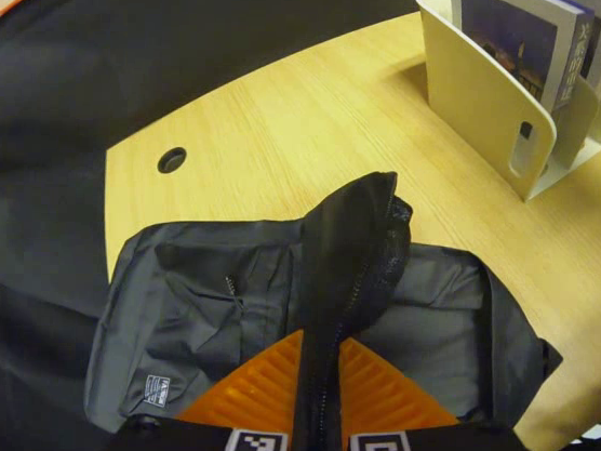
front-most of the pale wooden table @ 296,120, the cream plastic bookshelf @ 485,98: the cream plastic bookshelf
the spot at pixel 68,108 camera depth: 49.0 cm
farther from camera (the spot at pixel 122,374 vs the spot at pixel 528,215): the spot at pixel 528,215
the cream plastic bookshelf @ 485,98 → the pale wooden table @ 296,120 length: 28.3 cm
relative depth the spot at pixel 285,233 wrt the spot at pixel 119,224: -14.7 cm
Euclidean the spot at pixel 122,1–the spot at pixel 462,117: 52.1 cm
